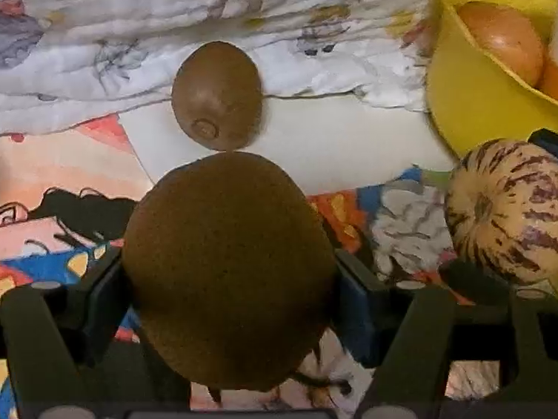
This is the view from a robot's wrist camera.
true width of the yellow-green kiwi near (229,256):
53 mm
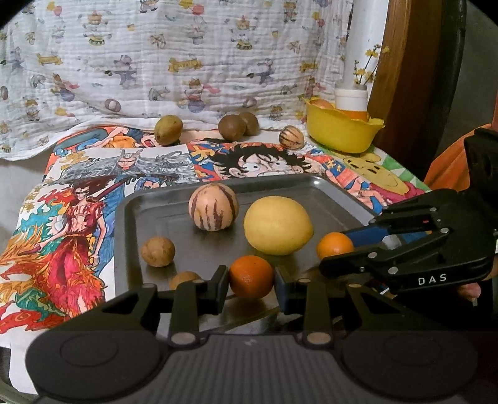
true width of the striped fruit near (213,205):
50 mm
